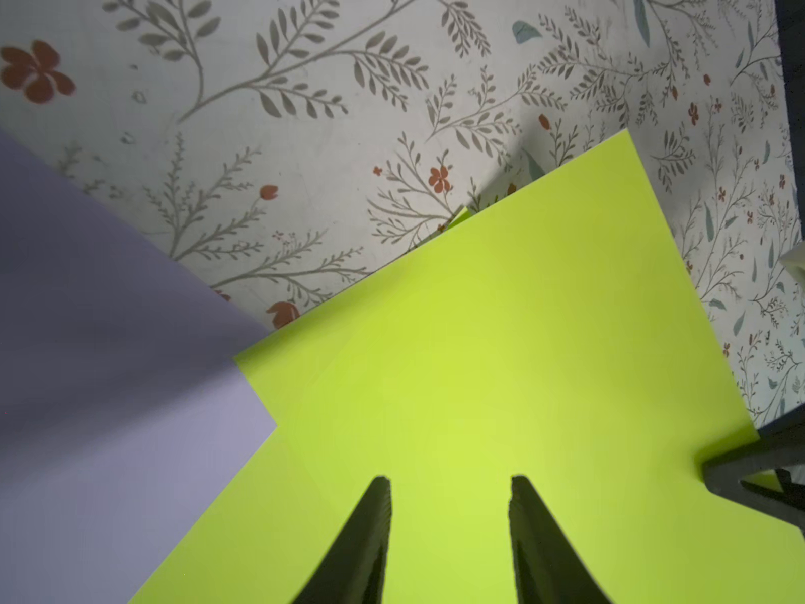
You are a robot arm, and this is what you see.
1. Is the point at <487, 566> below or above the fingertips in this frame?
The point at <487, 566> appears below the fingertips in the frame.
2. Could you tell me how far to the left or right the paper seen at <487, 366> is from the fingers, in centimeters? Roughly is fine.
2 cm to the right to line up with the paper seen at <487, 366>.
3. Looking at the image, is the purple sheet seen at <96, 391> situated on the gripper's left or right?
Pretty sure it's left.
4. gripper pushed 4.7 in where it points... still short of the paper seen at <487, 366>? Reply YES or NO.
NO
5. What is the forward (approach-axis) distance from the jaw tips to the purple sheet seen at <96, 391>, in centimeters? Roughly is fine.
Approx. 3 cm.
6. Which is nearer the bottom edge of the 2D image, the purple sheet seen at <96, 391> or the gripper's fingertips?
The gripper's fingertips are closer to the bottom edge than the purple sheet seen at <96, 391>.
